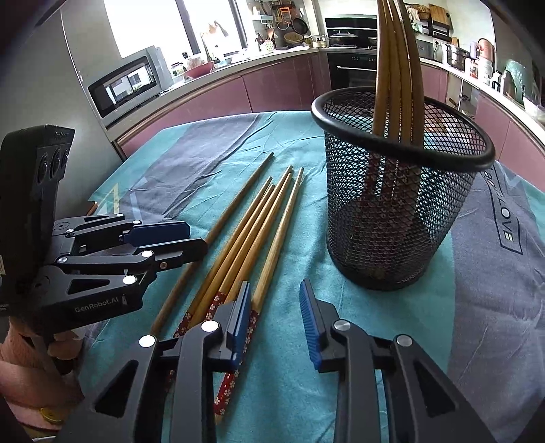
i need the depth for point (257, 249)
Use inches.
approximately 5.4 in
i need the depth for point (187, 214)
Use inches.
approximately 7.1 in
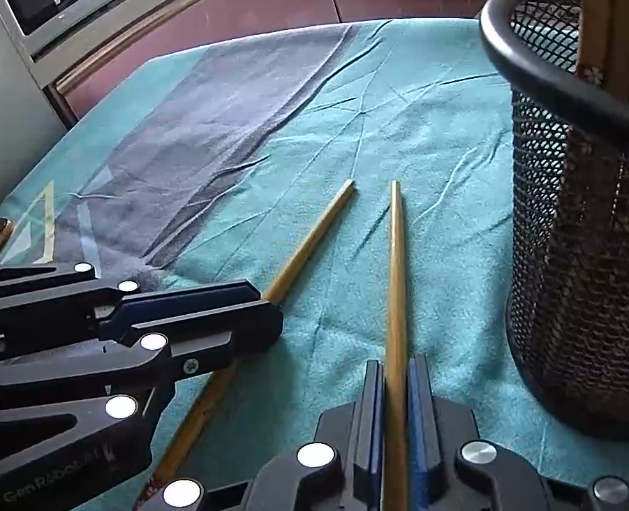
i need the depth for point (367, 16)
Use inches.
approximately 41.1 in
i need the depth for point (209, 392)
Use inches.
approximately 5.2 in
